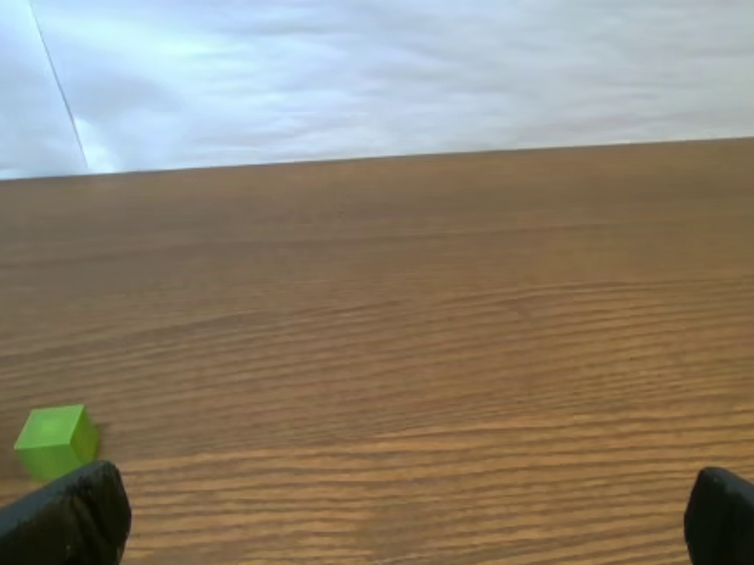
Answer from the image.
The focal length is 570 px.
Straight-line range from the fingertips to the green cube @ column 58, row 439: 10in.
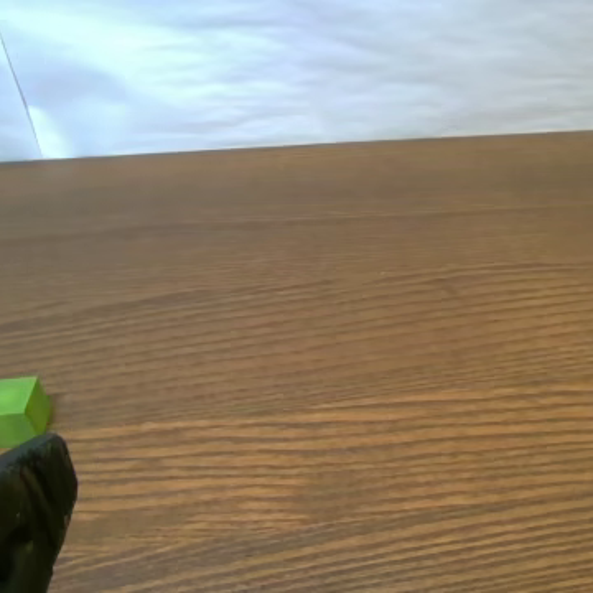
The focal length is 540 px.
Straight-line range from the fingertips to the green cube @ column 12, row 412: 10in.
